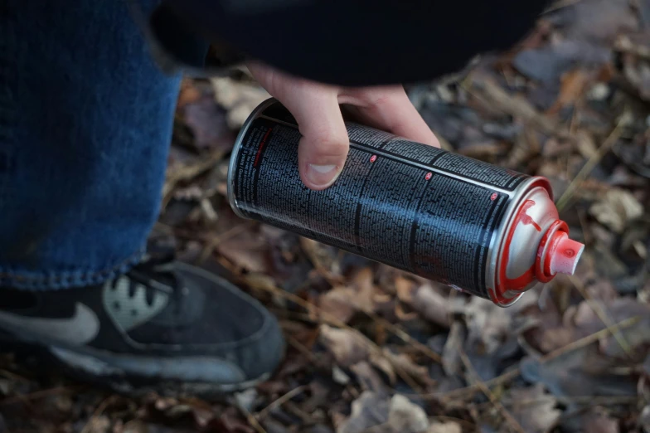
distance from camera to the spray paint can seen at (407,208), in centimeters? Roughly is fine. Depth: 52 cm.
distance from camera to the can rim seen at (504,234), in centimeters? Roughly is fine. Depth: 50 cm.
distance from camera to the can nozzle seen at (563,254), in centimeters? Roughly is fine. Depth: 52 cm.
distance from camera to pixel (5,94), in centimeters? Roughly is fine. Depth: 54 cm.
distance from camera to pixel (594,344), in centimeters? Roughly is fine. Depth: 76 cm.
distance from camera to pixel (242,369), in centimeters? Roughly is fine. Depth: 71 cm.
